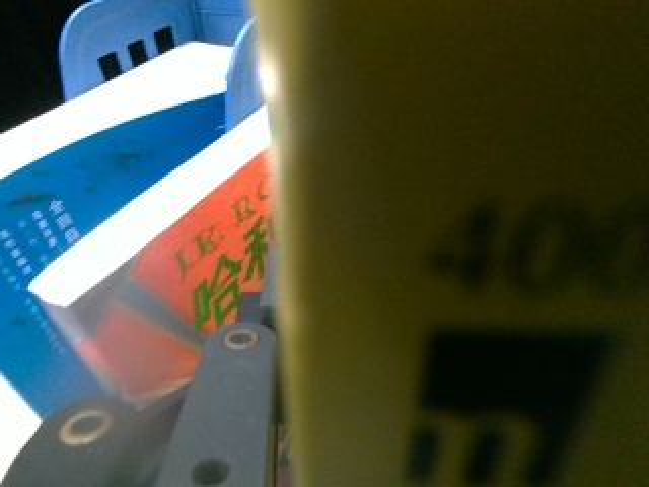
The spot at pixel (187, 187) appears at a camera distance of 12.9 cm.
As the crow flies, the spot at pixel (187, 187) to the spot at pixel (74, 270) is 4.0 cm.
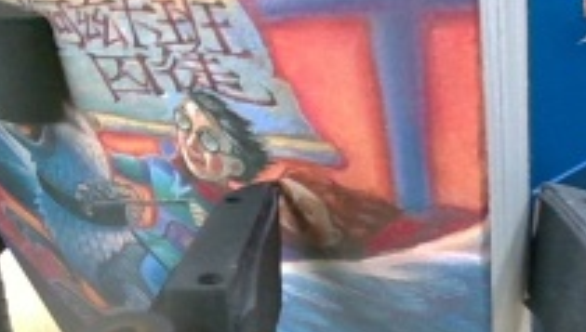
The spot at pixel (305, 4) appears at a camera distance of 9.1 cm.
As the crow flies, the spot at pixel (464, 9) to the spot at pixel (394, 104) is 1.9 cm.
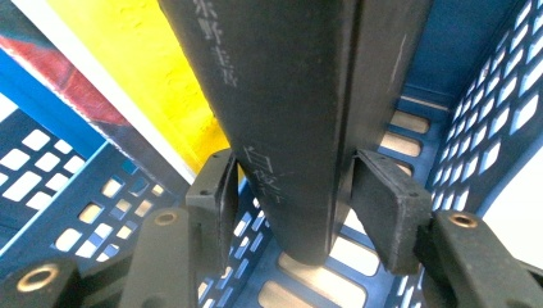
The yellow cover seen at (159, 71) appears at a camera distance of 11.2 cm.
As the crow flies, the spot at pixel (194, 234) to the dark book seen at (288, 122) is 3.5 cm.
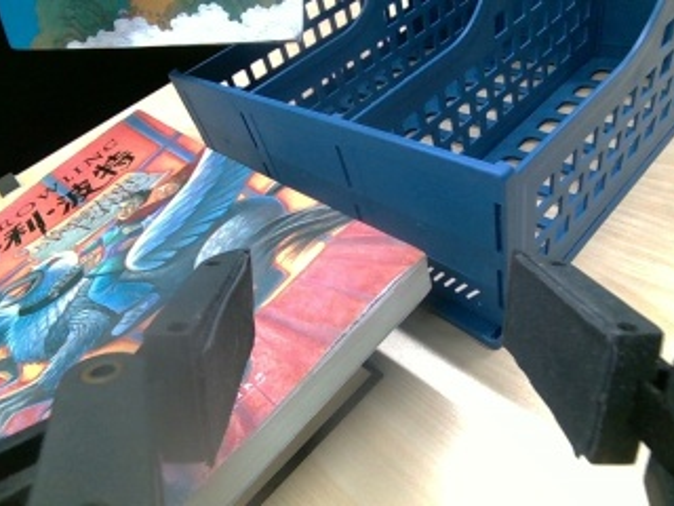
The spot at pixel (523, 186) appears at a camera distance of 16.1 cm.
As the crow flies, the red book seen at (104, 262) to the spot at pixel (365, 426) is 14.1 cm.
